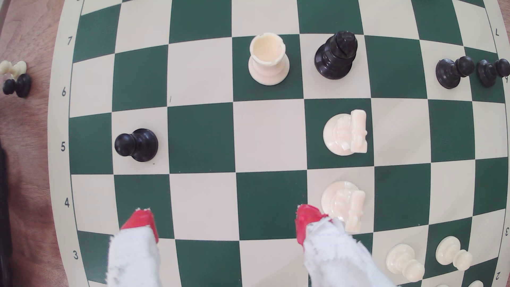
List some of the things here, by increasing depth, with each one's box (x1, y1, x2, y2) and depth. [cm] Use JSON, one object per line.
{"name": "white chess pawn", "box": [248, 33, 290, 86], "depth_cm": 14.2}
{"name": "black chess pawn", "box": [314, 31, 358, 79], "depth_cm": 14.9}
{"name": "black chess pawn", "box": [476, 59, 510, 87], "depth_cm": 15.9}
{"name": "white chess knight", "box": [323, 109, 367, 156], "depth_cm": 16.0}
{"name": "black chess pawn", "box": [436, 56, 475, 89], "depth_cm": 16.1}
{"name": "white chess pawn", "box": [436, 236, 473, 271], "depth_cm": 16.2}
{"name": "white chess pawn", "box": [321, 181, 365, 232], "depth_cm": 16.2}
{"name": "white chess pawn", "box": [386, 244, 425, 282], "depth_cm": 16.2}
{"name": "black chess pawn", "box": [114, 128, 158, 162], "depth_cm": 16.6}
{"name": "black chess pawn", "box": [3, 74, 31, 98], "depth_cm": 16.9}
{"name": "green and white chessboard", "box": [48, 0, 510, 287], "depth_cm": 17.3}

